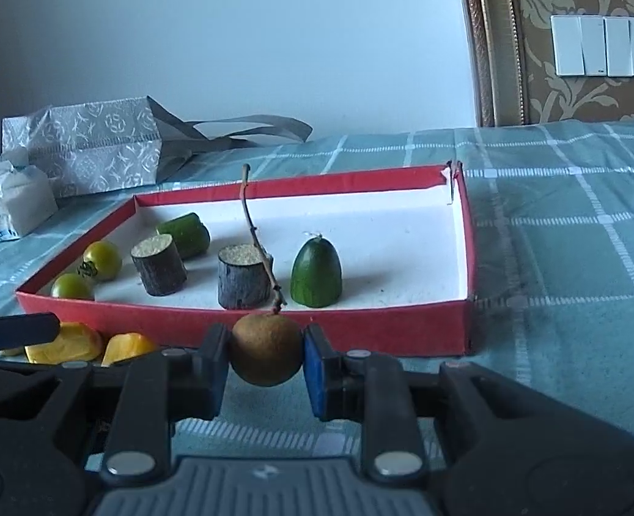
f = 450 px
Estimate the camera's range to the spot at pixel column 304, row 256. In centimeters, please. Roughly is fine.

Around 27 cm.

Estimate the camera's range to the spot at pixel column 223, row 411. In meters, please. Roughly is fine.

The spot at pixel column 223, row 411 sits about 0.22 m away.

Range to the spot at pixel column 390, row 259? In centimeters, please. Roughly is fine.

Somewhere near 32 cm.

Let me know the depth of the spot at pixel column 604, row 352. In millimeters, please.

It's 202 mm away.

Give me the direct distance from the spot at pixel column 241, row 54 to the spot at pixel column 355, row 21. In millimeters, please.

About 212 mm apart.

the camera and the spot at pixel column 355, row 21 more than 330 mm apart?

Yes

